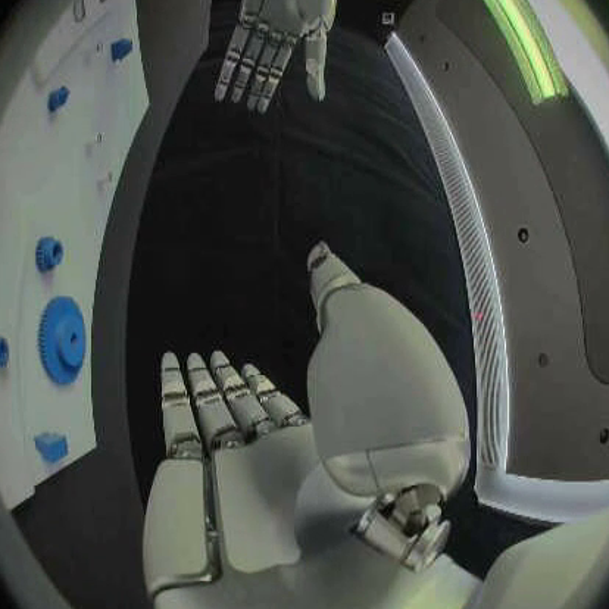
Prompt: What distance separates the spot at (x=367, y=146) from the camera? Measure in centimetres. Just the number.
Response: 96.5

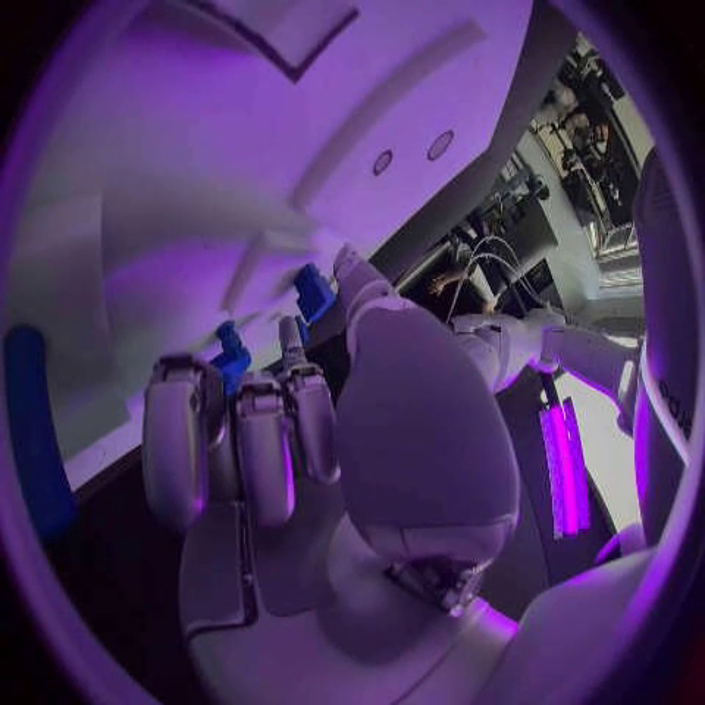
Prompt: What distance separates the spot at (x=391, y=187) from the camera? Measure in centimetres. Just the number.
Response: 11.1

